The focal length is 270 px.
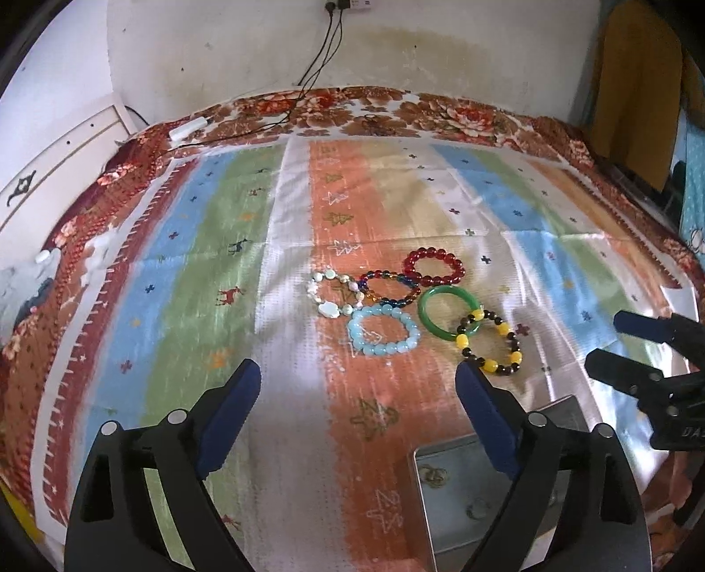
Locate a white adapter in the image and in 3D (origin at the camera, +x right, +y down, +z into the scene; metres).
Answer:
(189,129), at (-0.562, -0.539, 0.699)

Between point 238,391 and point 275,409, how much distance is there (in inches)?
5.43

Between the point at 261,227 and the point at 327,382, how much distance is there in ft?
0.83

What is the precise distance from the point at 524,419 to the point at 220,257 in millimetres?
365

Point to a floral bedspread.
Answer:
[441, 114]

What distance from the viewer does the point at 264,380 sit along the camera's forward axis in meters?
0.23

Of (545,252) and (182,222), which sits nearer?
(545,252)

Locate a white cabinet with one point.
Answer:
(56, 148)

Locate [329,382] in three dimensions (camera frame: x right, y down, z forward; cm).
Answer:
(-2.1, 8.6, 23.2)

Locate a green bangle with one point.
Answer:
(449, 313)

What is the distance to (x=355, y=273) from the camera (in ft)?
1.07

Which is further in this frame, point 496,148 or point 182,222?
point 496,148

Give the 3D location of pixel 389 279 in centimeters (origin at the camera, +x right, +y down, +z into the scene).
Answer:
(4.4, -0.8, 32.1)

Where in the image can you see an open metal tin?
(464, 481)

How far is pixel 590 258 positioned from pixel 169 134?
123.2cm

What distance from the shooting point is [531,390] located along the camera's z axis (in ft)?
0.71

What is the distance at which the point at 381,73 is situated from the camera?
0.77 m

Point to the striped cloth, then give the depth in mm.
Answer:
(175,282), 305 mm

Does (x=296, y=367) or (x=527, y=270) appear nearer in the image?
(x=296, y=367)

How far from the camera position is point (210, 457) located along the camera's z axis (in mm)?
62

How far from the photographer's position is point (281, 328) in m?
0.27

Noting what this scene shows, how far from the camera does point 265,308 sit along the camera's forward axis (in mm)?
284

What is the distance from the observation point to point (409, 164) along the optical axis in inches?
21.15
